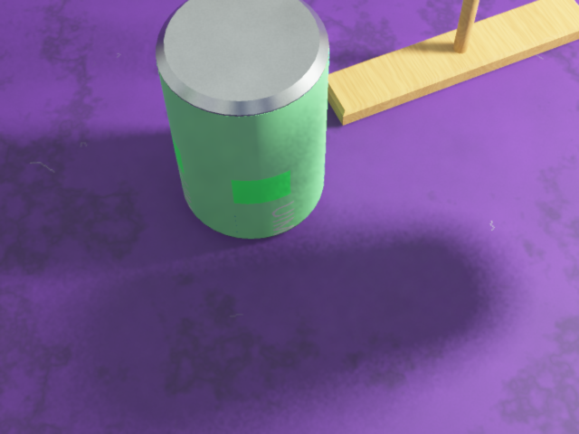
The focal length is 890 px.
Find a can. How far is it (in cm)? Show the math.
Position in the image: (247, 110)
Edge pixels: (168, 119), (326, 119)
Size in pixels = 326 - 168 = 158 px
True size: about 7.0 cm
Distance from the camera = focal length * true size / size in pixels = 890 * 7.0 / 158 = 39.4 cm
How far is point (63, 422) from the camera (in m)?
0.406
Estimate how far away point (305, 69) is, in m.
0.369
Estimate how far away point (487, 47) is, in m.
0.503
